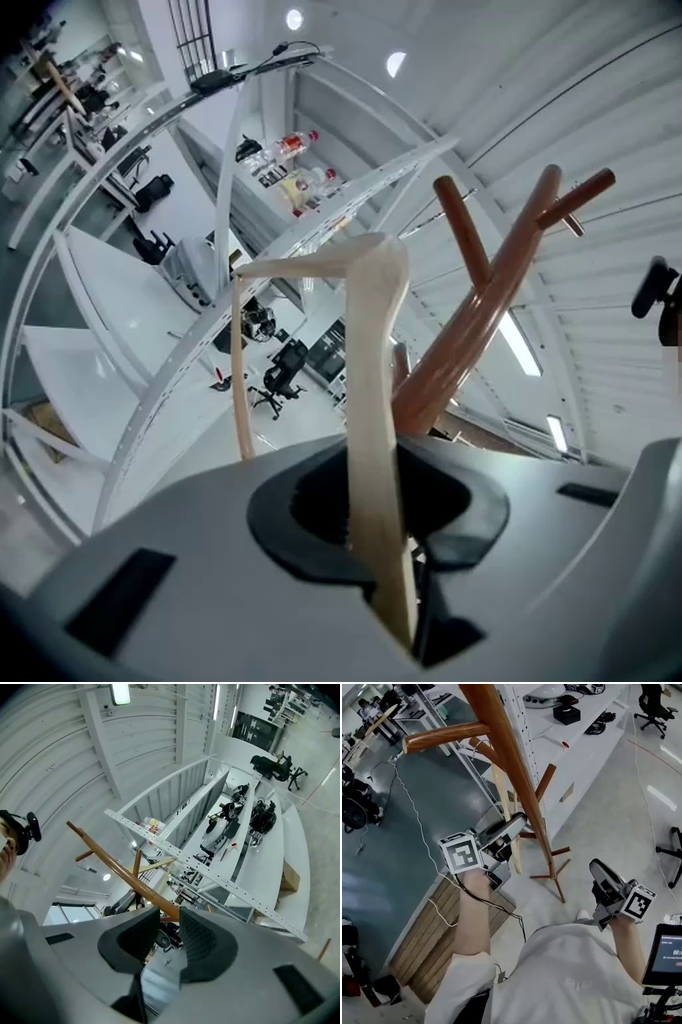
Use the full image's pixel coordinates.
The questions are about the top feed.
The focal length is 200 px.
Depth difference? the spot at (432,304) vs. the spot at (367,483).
Roughly 2.83 m farther from the camera.
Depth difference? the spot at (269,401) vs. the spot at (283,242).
Roughly 2.86 m farther from the camera.
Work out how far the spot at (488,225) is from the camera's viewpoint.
I'd say 1.09 m.
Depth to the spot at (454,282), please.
Depth: 2.17 m.
